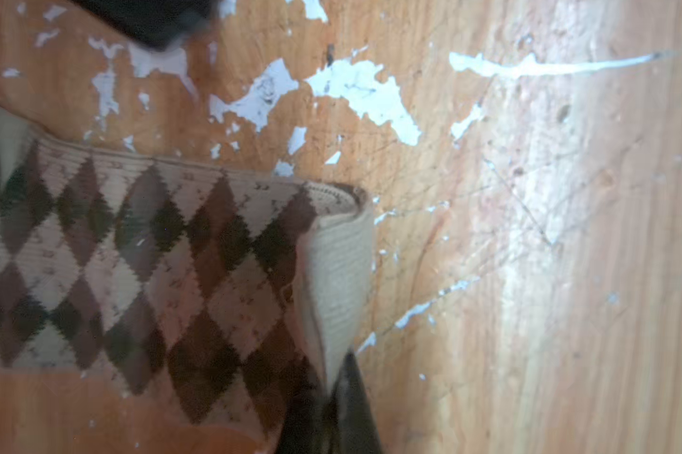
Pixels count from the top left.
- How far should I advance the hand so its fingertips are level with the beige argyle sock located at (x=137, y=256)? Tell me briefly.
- Estimated 0.031 m.
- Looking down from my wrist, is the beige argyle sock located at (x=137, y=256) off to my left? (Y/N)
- Y
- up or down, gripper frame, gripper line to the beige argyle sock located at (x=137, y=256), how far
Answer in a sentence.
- That's 0.015 m up, gripper frame.
